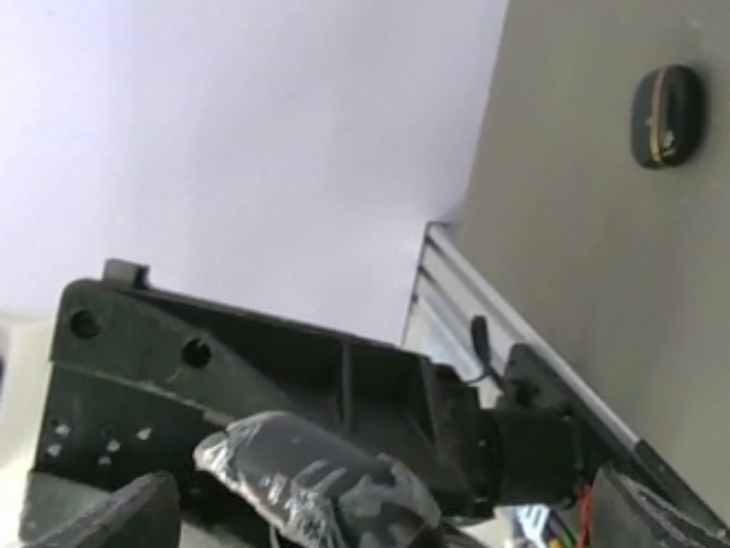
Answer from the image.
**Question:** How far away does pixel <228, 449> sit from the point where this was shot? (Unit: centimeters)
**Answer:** ~16.7 centimeters

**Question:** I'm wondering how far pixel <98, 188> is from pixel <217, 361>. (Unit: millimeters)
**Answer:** ~540 millimeters

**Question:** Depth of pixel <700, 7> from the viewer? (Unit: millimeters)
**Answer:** ~469 millimeters

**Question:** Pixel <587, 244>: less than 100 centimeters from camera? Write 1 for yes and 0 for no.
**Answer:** 1

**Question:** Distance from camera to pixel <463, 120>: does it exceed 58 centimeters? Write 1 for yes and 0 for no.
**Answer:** 1

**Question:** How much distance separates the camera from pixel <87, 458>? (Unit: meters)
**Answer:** ~0.238 meters

